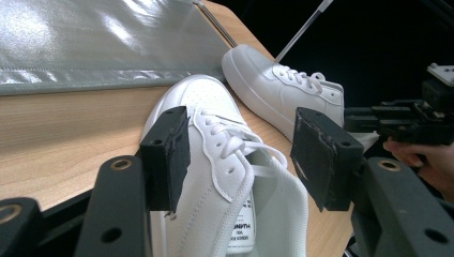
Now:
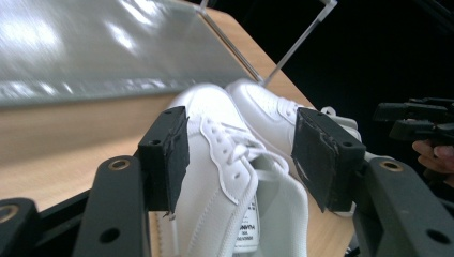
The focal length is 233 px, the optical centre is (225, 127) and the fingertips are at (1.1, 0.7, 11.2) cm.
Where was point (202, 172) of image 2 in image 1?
[194, 167]
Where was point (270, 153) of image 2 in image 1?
[268, 147]
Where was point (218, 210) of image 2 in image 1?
[210, 208]
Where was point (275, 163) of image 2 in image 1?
[273, 157]
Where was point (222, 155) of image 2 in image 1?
[215, 149]
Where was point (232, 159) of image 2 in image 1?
[227, 153]
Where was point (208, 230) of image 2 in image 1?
[198, 230]
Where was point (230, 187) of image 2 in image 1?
[223, 184]
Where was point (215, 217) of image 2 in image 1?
[207, 216]
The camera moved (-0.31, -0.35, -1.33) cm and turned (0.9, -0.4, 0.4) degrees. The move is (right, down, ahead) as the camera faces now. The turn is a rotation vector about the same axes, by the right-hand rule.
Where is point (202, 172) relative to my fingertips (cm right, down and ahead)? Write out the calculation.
Match in image 1: (194, 167)
Lens distortion: small
Without the rotation = (194, 167) rotated by (-0.9, 0.4, -0.4) degrees = (196, 171)
Shift in x = 196 − 202 = -6 px, too small to triangulate
Estimated depth ≈ 17.5 cm
Right of the camera = (x − centre x) × depth ÷ focal length = (202 − 225) × 17.5 ÷ 233 = -1.7 cm
Down from the camera = (y − centre y) × depth ÷ focal length = (172 − 127) × 17.5 ÷ 233 = 3.4 cm
Offset = (right, down, depth) − fingertips = (-1.7, 3.4, 17.5) − (1.1, 0.7, 11.2) = (-2.8, 2.7, 6.3) cm
Between the fingers? no
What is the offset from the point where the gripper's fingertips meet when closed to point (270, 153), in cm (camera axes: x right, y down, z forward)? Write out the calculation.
Match in image 1: (268, 147)
Lens distortion: small
Without the rotation = (268, 147) rotated by (-0.9, 0.4, -0.4) degrees = (270, 150)
Shift in y = 150 − 153 = -3 px, too small to triangulate
Estimated depth ≈ 19.7 cm
Right of the camera = (x − centre x) × depth ÷ focal length = (270 − 225) × 19.7 ÷ 233 = 3.8 cm
Down from the camera = (y − centre y) × depth ÷ focal length = (153 − 127) × 19.7 ÷ 233 = 2.2 cm
Offset = (right, down, depth) − fingertips = (3.8, 2.2, 19.7) − (1.1, 0.7, 11.2) = (2.7, 1.5, 8.5) cm
Between the fingers? no
